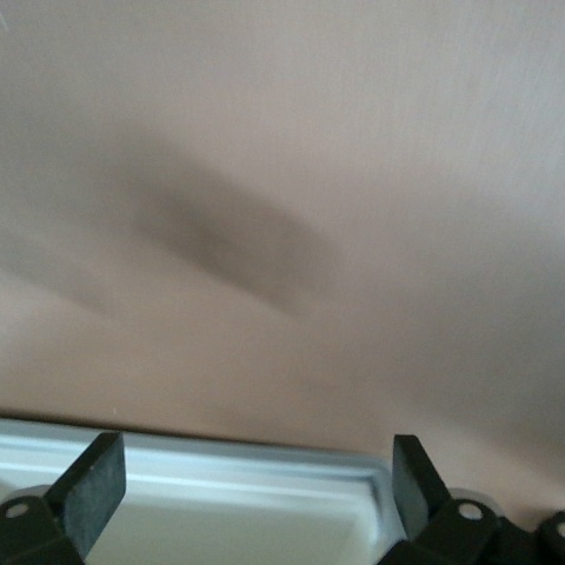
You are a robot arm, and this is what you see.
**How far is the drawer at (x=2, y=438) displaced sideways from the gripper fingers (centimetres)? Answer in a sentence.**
To line the gripper up with the drawer at (x=2, y=438), it needs to move 15.0 cm left.

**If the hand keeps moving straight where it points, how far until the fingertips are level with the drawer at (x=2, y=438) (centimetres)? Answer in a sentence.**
In the pointing direction, the distance still to close between the jaws and the drawer at (x=2, y=438) is 8.8 cm.

